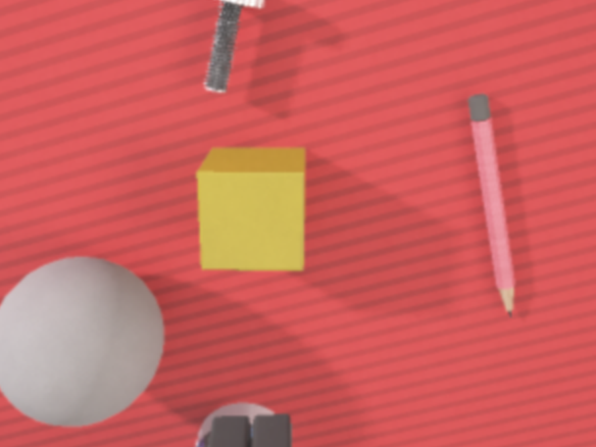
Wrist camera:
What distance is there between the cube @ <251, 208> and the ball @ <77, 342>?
Roughly 0.081 m.
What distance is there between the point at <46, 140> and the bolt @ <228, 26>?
Roughly 0.099 m.
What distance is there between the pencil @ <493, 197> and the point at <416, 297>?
Roughly 0.060 m.
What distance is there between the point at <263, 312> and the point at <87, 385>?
Roughly 0.090 m.
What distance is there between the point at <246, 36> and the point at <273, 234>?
Roughly 0.083 m.
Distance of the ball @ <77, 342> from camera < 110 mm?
no
